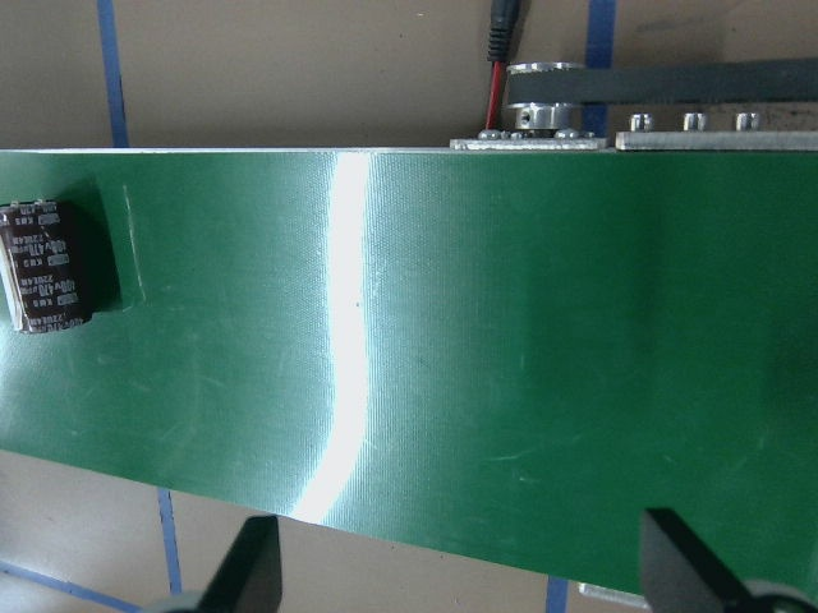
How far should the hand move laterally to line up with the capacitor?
left by 0.164 m
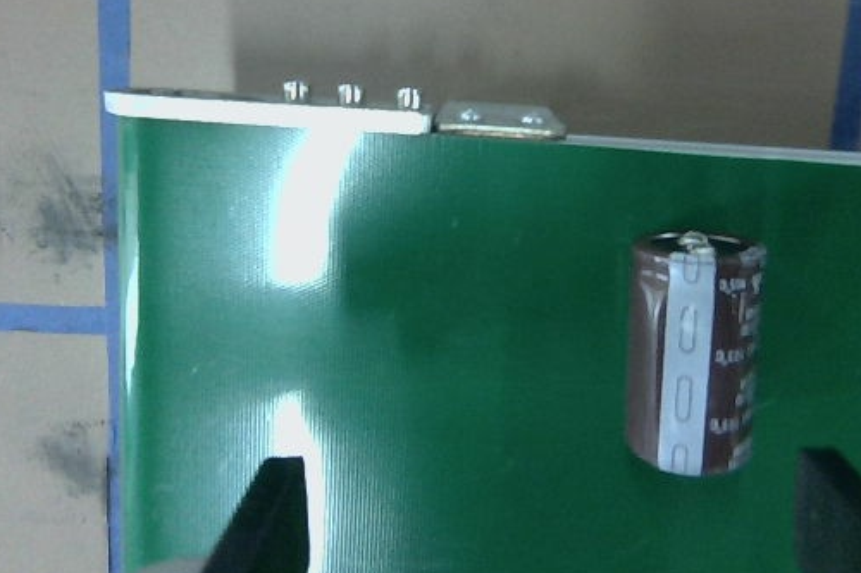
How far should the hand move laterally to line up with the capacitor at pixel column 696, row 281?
right by 0.040 m
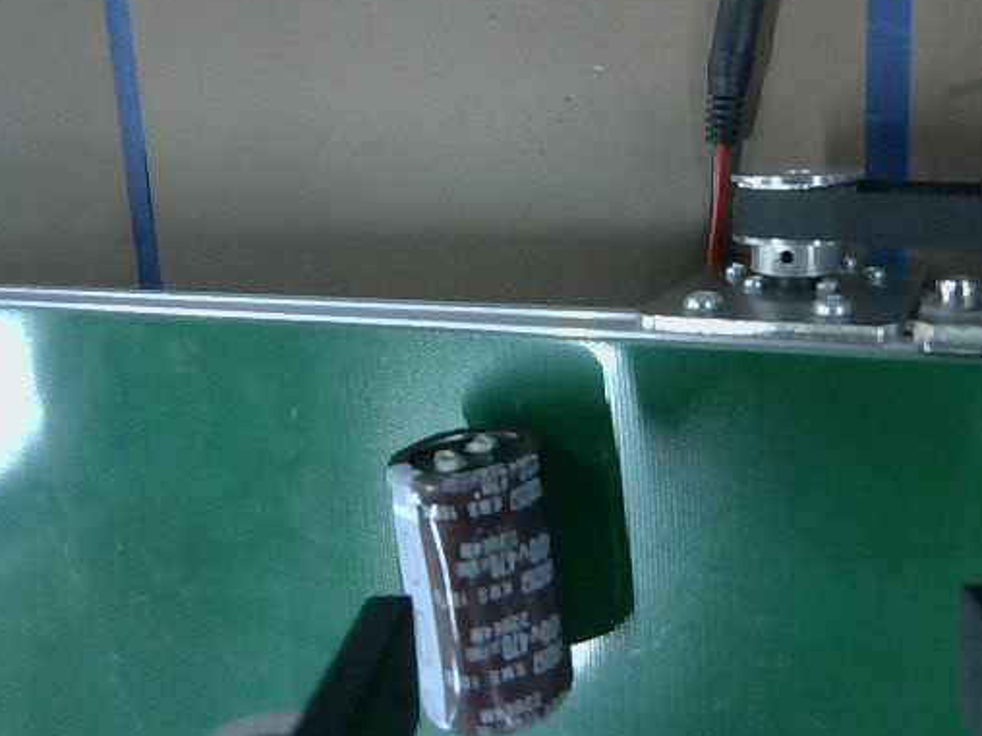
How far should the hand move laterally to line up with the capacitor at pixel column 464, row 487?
left by 0.040 m
